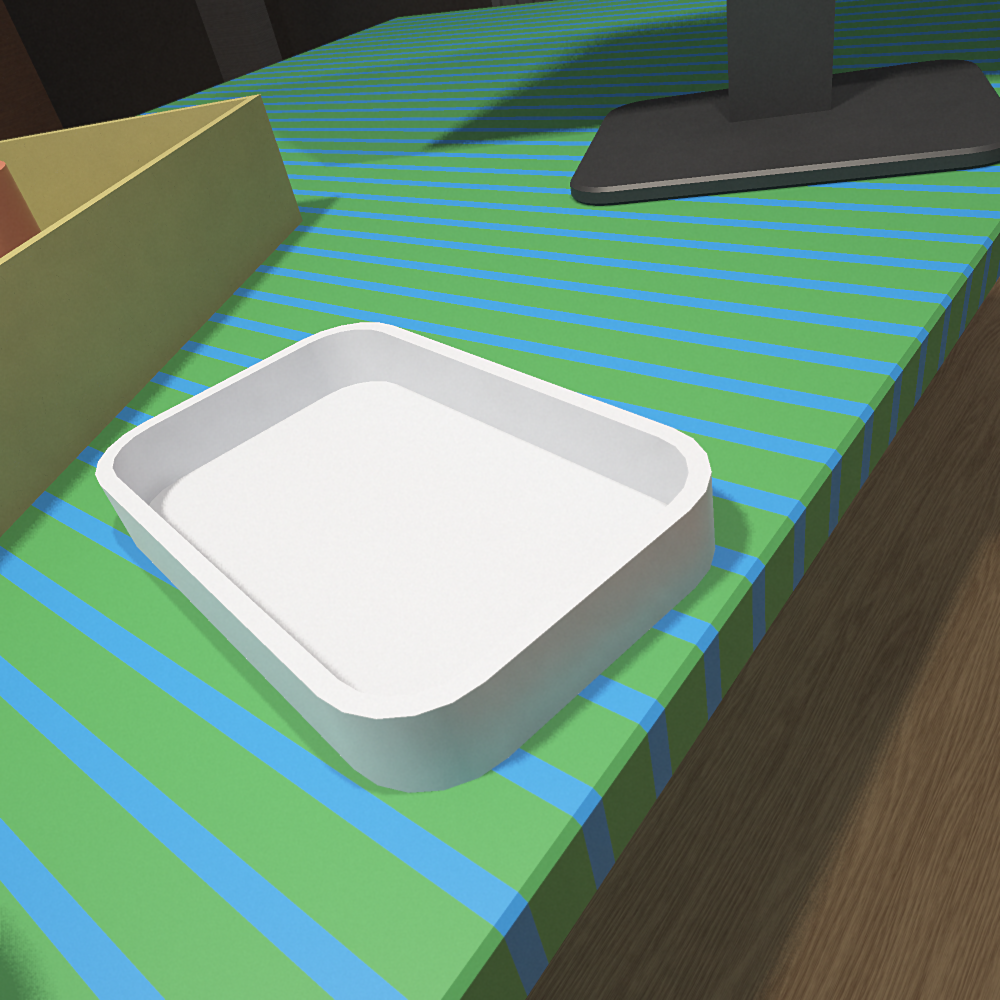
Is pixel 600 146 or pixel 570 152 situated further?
pixel 570 152

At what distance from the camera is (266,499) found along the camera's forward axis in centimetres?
28.4

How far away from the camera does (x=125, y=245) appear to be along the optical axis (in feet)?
1.223

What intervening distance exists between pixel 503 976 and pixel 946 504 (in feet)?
3.774

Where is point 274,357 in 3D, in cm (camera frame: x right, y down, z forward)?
(-8.4, -5.3, 31.7)

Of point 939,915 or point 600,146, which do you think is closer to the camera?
point 600,146

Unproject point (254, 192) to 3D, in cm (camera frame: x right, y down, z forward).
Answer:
(-13.9, -17.4, 47.9)

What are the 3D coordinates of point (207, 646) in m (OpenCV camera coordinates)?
(-0.082, 0.041, 0.236)

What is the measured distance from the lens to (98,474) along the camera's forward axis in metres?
0.272

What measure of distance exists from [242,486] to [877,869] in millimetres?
742

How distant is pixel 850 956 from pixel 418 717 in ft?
2.402

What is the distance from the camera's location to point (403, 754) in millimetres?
177

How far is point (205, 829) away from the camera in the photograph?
0.188m

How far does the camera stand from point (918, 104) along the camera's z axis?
1.488ft

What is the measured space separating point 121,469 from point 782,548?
8.29 inches

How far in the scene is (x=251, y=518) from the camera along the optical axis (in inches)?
10.88

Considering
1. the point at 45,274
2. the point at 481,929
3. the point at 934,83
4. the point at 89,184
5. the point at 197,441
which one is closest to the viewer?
the point at 481,929

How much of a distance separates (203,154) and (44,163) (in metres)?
0.175

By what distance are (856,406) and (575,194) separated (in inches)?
9.71

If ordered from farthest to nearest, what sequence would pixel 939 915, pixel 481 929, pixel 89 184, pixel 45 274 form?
pixel 939 915, pixel 89 184, pixel 45 274, pixel 481 929

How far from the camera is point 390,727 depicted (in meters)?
0.172

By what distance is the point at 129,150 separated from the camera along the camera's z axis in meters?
0.519

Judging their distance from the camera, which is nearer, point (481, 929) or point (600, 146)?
point (481, 929)
